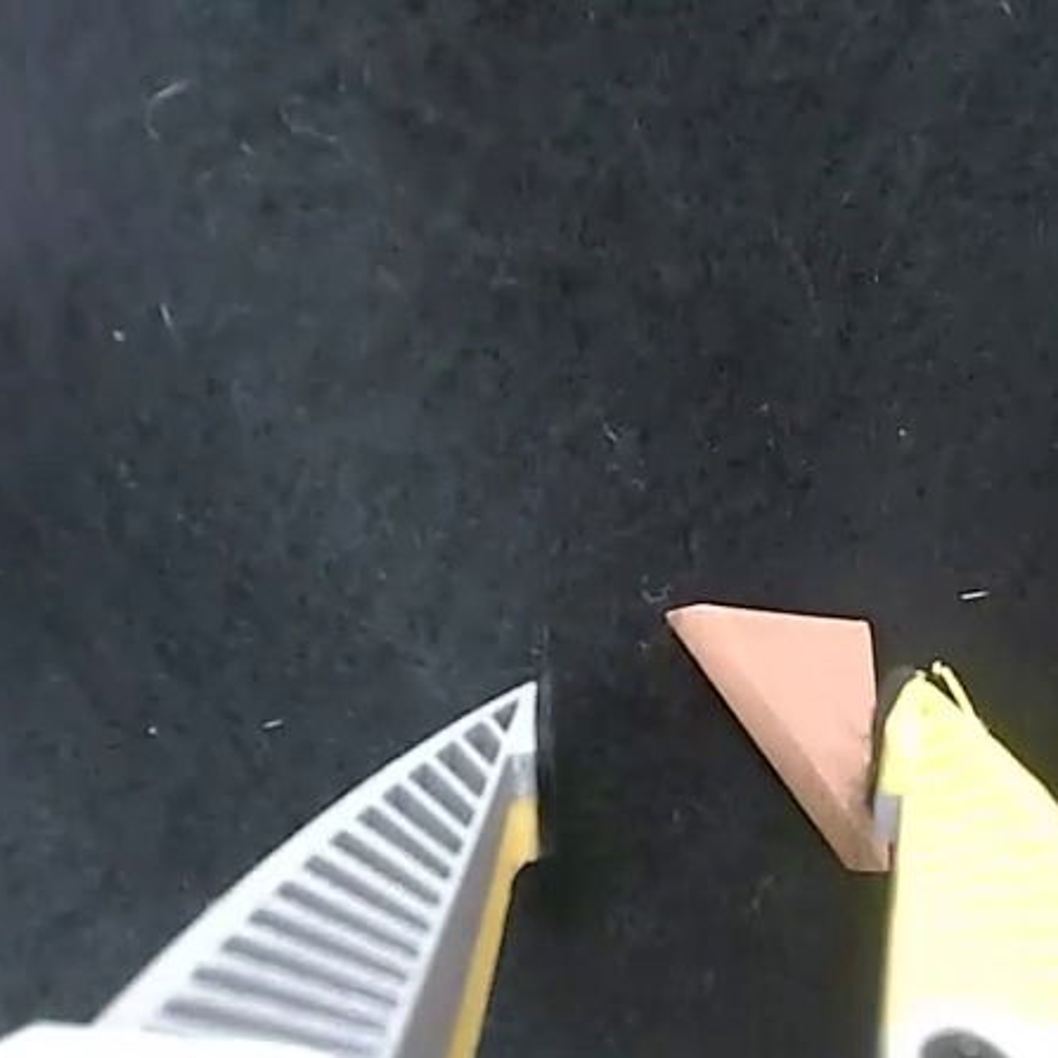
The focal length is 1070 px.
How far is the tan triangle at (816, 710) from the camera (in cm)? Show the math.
Physical size ≈ 2.2 cm
Endpoints: (760, 752), (875, 669)
Apparent size = √((875 - 760)² + (752 - 669)²) = 142 px
Depth = focal length × physical size / apparent size = 1070 × 2.2 / 142 = 16.6 cm
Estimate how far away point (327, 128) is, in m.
0.176
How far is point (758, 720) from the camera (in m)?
0.166
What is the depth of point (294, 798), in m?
0.169
